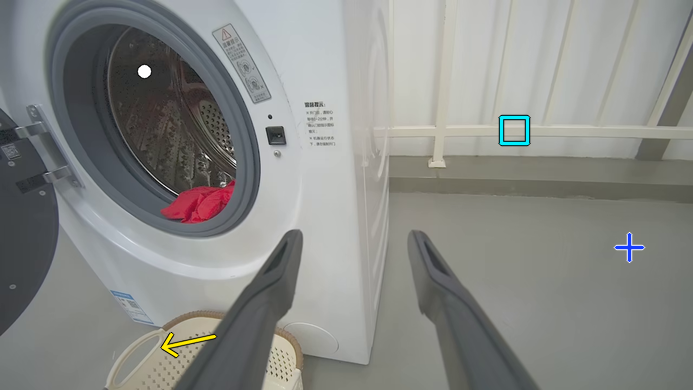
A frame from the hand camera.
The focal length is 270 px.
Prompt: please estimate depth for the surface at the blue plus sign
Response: 757 mm.

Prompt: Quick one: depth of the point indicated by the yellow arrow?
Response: 492 mm.

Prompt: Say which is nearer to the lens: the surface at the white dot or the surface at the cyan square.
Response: The surface at the white dot.

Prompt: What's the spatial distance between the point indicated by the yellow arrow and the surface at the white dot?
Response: 606 mm.

